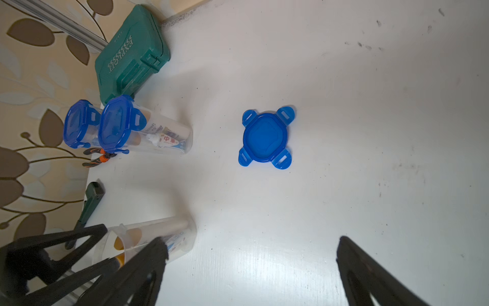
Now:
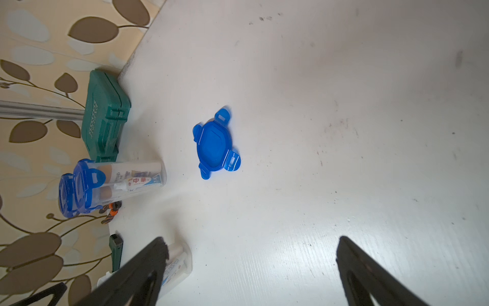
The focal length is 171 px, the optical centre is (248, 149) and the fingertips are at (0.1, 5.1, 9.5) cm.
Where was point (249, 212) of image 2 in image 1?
[284, 213]
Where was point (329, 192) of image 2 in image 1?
[378, 222]
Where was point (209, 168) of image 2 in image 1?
[253, 157]
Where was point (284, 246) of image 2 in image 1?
[315, 256]
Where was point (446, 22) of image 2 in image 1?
out of view
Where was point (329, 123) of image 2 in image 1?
[400, 163]
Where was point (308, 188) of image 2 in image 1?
[358, 212]
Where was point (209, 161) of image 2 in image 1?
[255, 150]
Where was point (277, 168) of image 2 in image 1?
[331, 183]
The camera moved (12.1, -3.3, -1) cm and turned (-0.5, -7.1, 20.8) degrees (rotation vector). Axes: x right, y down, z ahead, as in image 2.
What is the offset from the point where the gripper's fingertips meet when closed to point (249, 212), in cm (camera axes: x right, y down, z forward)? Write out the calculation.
Match in image 1: (284, 213)
Lens distortion: small
Corrected for the turn = (284, 213) rotated by (0.5, 7.1, -20.8) degrees = (328, 193)
Disparity in x = 328 - 249 = 79 px
Pixels from centre = 328 - 248 = 80 px
Depth = (focal length * move right - pixels from centre * move ahead) / disparity = (171 * 12.1 - 80 * (-1)) / 79 = (2069.1 - (-80)) / 79 = 2149.1 / 79 = 27.2 cm
Right of the camera ~ 0.1 cm
Down from the camera ~ 9.3 cm
Offset = (right, down, depth) - fingertips = (0.1, 9.3, 27.2) - (0.1, 5.1, 9.5) = (0.0, 4.2, 17.7) cm
Between the fingers? no
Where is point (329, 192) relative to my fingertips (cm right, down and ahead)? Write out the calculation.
Match in image 1: (378, 222)
Lens distortion: small
Corrected for the turn = (378, 222) rotated by (0.5, 7.1, -20.8) degrees = (435, 168)
Disparity in x = 435 - 329 = 106 px
Pixels from centre = 435 - 248 = 187 px
Depth = (focal length * move right - pixels from centre * move ahead) / disparity = (171 * 12.1 - 187 * (-1)) / 106 = (2069.1 - (-187)) / 106 = 2256.1 / 106 = 21.3 cm
Right of the camera ~ 10.0 cm
Down from the camera ~ 5.0 cm
Offset = (right, down, depth) - fingertips = (10.0, 5.0, 21.3) - (0.1, 5.1, 9.5) = (9.9, -0.1, 11.8) cm
Between the fingers? no
